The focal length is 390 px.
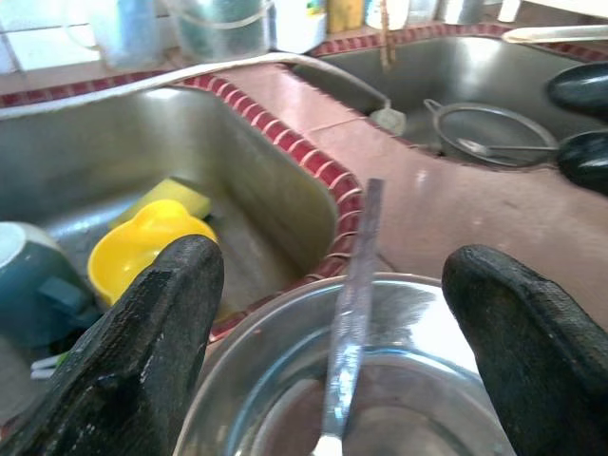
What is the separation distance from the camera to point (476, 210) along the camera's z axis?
0.798 feet

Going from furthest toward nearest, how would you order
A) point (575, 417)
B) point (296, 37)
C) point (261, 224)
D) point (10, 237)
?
point (296, 37)
point (261, 224)
point (10, 237)
point (575, 417)

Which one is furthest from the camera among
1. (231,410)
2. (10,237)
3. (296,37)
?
(296,37)

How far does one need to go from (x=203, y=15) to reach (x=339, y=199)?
0.254 m

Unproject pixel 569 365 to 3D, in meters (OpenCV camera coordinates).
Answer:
(0.043, 0.023, 0.062)

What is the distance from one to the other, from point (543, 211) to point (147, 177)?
406mm

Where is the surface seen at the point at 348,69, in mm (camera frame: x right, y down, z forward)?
(58, -221, 538)

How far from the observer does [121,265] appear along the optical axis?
1.128ft

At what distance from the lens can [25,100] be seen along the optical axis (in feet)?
1.174

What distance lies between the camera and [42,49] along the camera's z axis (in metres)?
0.408

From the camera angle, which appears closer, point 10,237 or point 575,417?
point 575,417

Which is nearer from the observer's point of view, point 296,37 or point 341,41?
point 296,37

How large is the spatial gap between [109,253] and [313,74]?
32.6 cm

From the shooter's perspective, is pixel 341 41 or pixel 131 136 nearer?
pixel 131 136

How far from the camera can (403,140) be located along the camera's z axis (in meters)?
0.313

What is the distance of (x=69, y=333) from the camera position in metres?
0.330

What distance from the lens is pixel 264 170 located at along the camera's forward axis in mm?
354

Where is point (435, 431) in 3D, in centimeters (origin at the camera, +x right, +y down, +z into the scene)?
(4.6, 7.4, 13.6)

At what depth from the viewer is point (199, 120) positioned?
42.2 centimetres

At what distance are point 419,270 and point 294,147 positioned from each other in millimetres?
153

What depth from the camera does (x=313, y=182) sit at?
288 millimetres

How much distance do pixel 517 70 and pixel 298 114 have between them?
1.485 ft

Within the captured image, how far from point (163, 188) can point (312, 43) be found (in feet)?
0.848
